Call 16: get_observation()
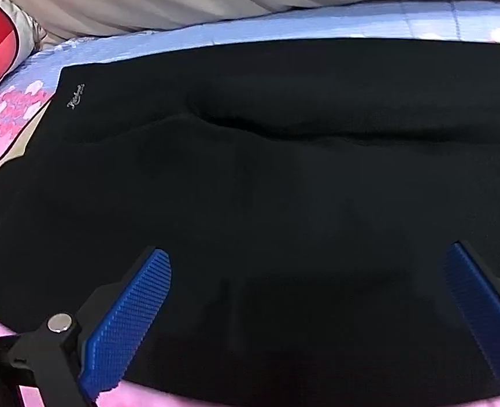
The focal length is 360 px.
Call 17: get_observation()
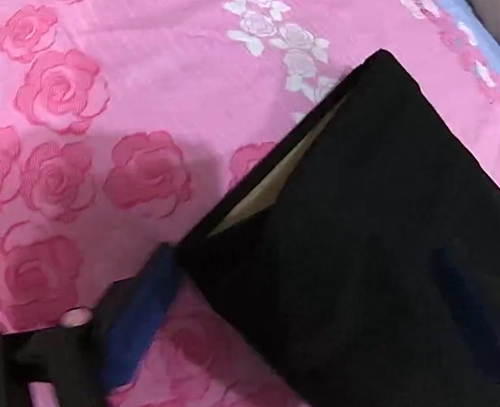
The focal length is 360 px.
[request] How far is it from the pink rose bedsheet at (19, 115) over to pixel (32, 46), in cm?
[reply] 3.5 centimeters
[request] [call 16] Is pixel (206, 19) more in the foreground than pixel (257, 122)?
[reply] no
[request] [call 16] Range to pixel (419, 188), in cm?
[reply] 21.7 centimeters
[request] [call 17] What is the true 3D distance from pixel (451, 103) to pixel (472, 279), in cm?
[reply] 24.8 centimeters
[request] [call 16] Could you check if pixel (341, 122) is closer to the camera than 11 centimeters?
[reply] no
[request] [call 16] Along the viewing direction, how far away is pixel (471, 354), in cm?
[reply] 14.7 centimeters
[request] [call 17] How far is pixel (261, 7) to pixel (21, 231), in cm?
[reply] 18.1 centimeters
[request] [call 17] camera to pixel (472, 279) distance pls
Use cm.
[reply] 8.0 centimeters
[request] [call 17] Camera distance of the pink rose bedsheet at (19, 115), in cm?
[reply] 11.4 centimeters
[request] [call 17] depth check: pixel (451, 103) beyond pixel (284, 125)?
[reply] yes
